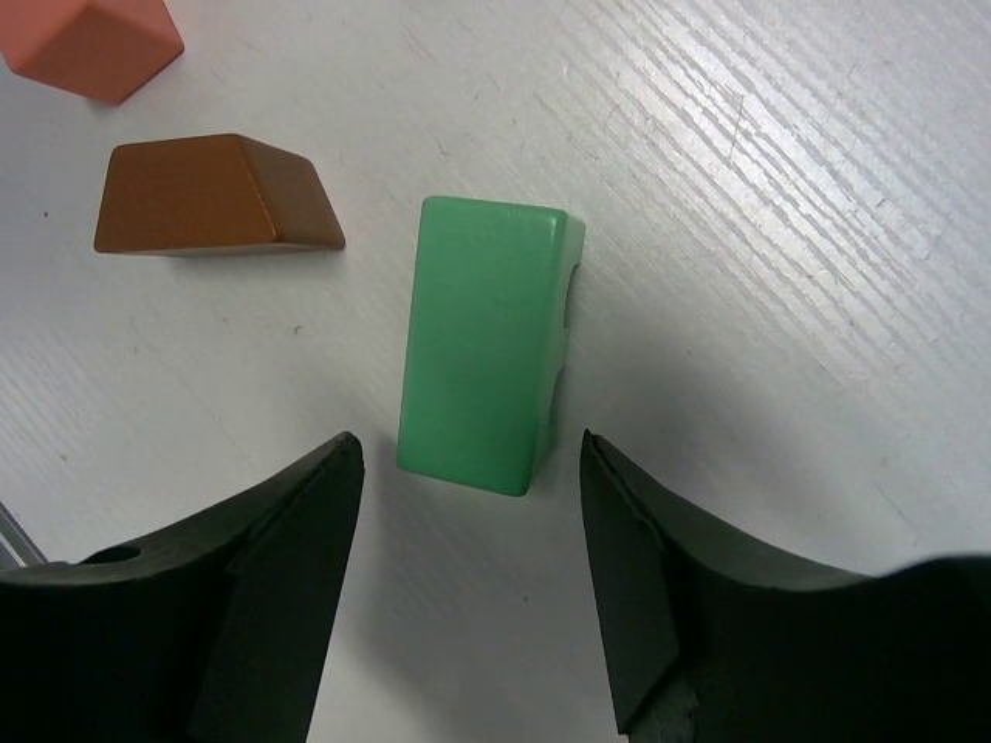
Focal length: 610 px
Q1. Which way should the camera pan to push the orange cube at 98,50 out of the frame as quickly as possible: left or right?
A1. Right

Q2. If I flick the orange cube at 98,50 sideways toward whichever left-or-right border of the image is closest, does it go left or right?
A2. Left

